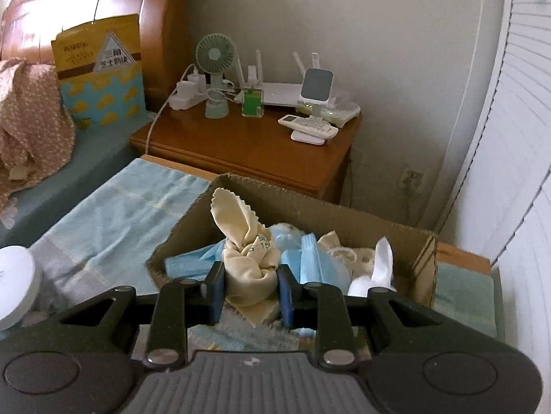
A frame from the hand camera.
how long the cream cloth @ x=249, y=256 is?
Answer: 6.3 centimeters
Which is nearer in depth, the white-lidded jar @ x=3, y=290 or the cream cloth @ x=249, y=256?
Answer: The cream cloth
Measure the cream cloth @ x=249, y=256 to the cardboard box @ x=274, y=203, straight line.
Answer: 17.7 centimeters
